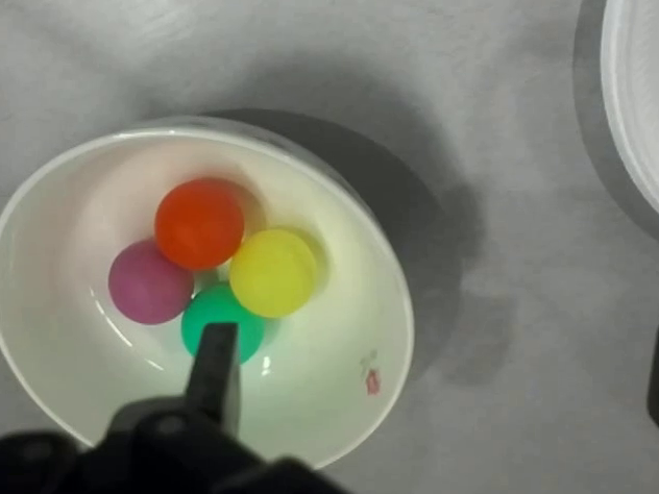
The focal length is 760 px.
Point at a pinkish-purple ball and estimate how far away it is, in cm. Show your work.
Pixel: (149, 282)
Edges: (116, 259), (181, 313)
Apparent span = √((181 - 116)² + (313 - 259)²) = 85 px
Physical span ≈ 3.8 cm
Distance = focal length × physical span / apparent span = 760 × 3.8 / 85 = 34.0 cm
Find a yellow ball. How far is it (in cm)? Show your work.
Pixel: (274, 265)
Edges: (242, 304), (306, 241)
Apparent span = √((306 - 242)² + (304 - 241)²) = 90 px
Physical span ≈ 4.0 cm
Distance = focal length × physical span / apparent span = 760 × 4.0 / 90 = 33.8 cm
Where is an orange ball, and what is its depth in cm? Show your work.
Pixel: (200, 218)
Edges: (199, 179), (199, 270)
Apparent span = 270 - 179 = 91 px
Physical span ≈ 4.0 cm
Distance = focal length × physical span / apparent span = 760 × 4.0 / 91 = 33.4 cm
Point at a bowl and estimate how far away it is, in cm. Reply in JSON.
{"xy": [94, 361], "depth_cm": 37.7}
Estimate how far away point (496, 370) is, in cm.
40.0
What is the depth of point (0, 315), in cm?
33.0
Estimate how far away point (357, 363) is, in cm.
34.9
